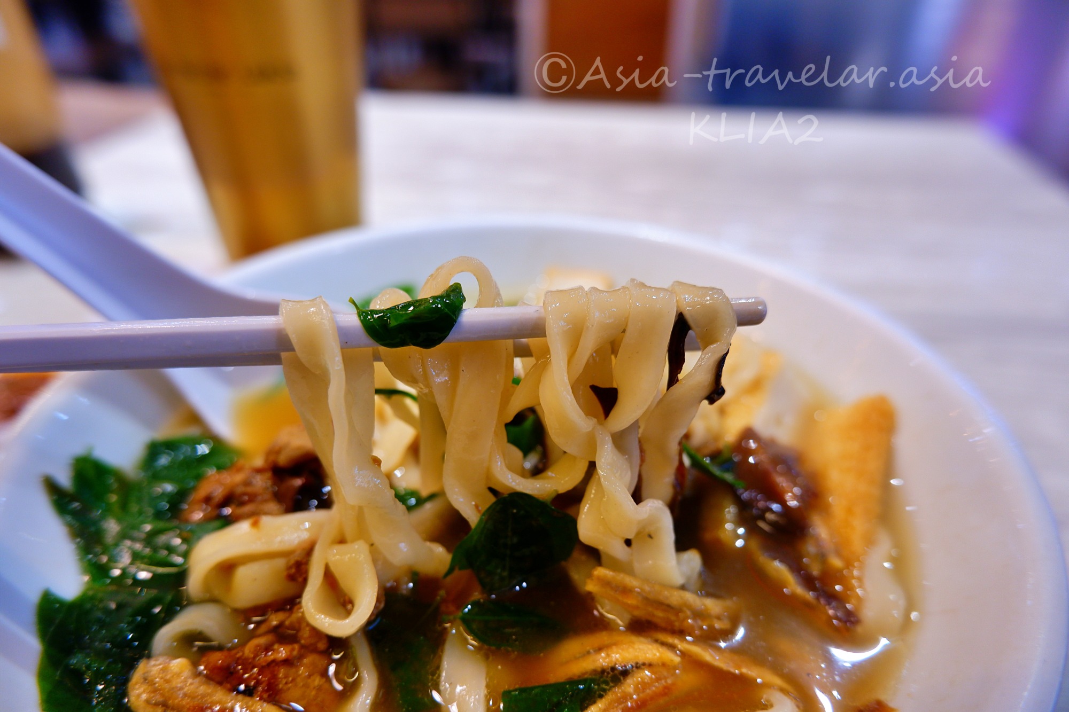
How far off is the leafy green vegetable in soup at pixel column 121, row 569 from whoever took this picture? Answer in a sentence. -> It's 12.0 centimetres away.
